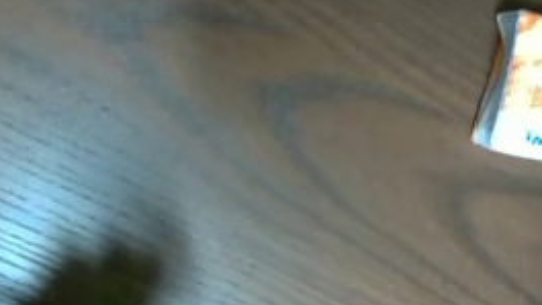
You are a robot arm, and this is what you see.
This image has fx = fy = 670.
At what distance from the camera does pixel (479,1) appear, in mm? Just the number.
360
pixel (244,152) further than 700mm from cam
no
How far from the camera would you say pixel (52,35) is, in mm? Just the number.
326
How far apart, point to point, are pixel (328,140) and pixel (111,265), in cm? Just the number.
13.0
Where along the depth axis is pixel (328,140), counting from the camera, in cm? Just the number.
35.5
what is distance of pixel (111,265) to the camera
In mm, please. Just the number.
343
